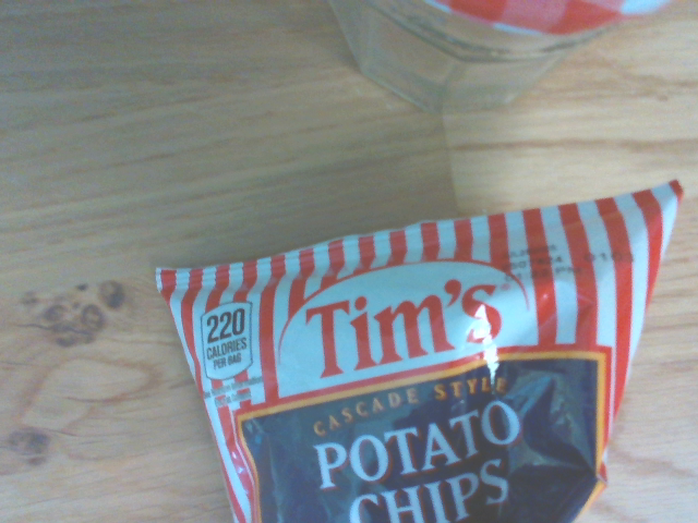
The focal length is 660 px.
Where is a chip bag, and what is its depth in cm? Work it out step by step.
Position in the image: (390, 324)
Edges: (210, 418), (635, 349)
Span in pixels = sqrt((635 - 210)**2 + (418 - 349)**2) = 431 px
True span ~ 9.5 cm
Depth = focal length * true span / span in pixels = 660 * 9.5 / 431 = 14.5 cm
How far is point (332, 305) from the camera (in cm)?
14.4
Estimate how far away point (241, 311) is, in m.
0.154
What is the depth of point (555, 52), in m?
0.132
